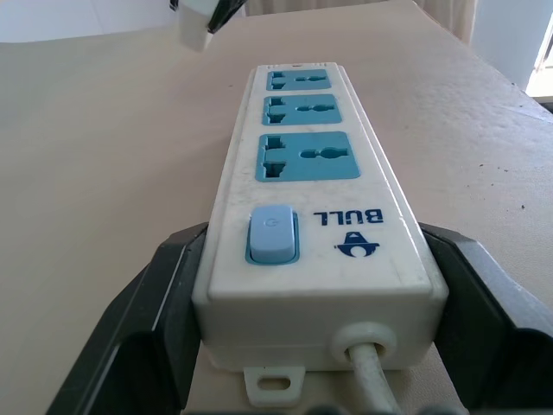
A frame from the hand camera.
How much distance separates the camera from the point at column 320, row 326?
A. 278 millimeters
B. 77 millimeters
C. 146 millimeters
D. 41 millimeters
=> B. 77 millimeters
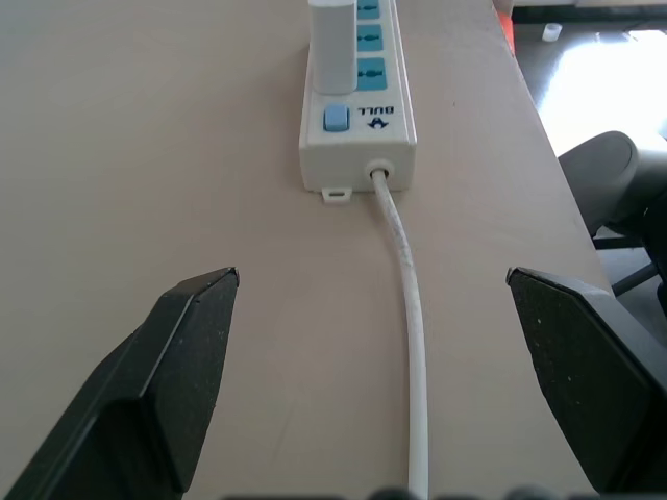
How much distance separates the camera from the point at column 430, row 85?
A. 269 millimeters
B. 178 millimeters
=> A. 269 millimeters
